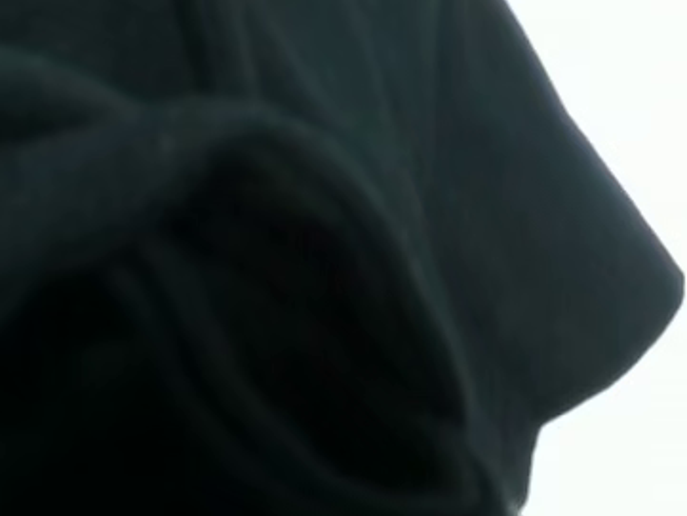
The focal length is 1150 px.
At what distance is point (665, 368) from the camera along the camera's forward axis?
0.342 metres

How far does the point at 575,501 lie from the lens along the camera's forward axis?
1.025 ft

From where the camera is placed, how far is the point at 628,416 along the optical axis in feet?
1.082

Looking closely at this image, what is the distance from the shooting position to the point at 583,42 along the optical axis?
0.345 metres

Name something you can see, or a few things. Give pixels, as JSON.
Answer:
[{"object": "black short sleeve", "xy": [117, 280]}]

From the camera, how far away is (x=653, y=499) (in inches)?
13.00
